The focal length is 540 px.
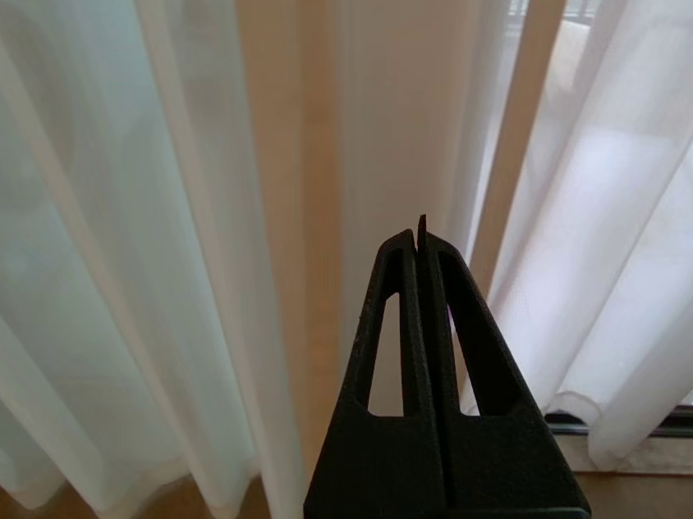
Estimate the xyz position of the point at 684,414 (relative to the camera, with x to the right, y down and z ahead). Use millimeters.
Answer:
(757, 347, 1141)

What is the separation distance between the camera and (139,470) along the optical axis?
1.015 metres

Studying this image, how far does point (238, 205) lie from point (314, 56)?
13.5 centimetres

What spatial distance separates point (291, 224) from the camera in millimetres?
462

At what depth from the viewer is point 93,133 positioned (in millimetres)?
514

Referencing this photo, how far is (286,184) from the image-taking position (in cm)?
43.7

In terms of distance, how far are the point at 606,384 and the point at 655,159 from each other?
0.564 m

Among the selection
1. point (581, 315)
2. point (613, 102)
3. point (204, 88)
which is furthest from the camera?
point (581, 315)

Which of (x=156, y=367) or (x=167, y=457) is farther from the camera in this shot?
(x=167, y=457)

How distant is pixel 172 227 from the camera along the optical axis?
61.5 centimetres

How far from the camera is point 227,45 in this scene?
0.365 m

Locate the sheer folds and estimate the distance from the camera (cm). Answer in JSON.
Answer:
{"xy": [626, 224], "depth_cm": 68.4}

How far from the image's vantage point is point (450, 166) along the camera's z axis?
0.470m

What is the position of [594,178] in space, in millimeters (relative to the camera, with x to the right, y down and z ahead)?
(298, -98, 632)

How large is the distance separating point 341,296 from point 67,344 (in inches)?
20.08

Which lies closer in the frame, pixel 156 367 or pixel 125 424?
pixel 156 367

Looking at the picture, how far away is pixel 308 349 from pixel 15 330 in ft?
1.557

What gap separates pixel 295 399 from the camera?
633 millimetres
